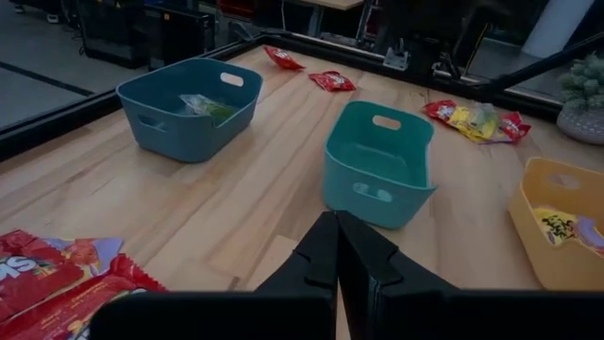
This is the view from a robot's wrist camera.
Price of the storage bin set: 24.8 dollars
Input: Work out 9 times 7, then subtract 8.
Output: 55
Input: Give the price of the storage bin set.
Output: 24.8 dollars
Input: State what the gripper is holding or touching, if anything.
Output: The gripper does not appear to be holding anything.
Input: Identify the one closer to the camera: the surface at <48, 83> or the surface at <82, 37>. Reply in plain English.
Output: Looking at the surface at <48, 83> and the surface at <82, 37>, what sits nearer the lens is the surface at <48, 83>.
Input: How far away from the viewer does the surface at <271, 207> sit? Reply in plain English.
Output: The estimated depth of the surface at <271, 207> from the camera is 28.3cm.
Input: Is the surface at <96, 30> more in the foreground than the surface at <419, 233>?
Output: no
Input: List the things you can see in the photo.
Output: There are two blue-green bins, a yellow-orange bin, several red and yellow snack packets, a potted plant and a wooden table with a dark frame.
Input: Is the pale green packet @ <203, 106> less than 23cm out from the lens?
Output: no
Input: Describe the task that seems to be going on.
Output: The robot seems to be sorting snack packets into plastic bins.
